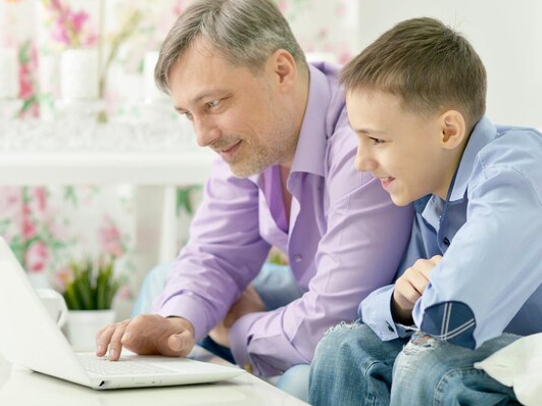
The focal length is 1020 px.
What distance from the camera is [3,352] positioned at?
57.2 inches

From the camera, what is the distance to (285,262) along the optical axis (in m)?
3.19

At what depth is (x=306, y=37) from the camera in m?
3.25

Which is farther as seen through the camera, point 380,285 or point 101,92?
point 101,92

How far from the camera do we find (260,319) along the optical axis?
5.86 feet

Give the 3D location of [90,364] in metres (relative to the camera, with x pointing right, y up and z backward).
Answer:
(-0.25, -0.22, -1.39)

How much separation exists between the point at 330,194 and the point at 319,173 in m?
0.07

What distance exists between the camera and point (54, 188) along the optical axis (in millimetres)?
3223

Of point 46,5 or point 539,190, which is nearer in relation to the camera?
point 539,190

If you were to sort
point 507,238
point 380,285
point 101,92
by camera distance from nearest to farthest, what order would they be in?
1. point 507,238
2. point 380,285
3. point 101,92

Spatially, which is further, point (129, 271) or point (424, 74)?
point (129, 271)

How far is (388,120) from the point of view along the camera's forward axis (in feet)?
4.58

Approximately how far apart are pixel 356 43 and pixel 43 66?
95cm

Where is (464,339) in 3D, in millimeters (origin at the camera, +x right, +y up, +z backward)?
(227, -160, -1198)

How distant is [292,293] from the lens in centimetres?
207

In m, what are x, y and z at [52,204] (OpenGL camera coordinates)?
(-0.69, 0.00, -3.23)

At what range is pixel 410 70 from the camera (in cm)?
141

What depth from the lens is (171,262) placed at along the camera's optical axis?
2.19 m

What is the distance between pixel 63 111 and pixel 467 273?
1.95m

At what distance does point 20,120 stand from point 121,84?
1.49 feet

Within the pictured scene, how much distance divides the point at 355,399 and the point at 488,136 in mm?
402

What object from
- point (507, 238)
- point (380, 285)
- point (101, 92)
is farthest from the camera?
point (101, 92)

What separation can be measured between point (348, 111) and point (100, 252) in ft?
6.37
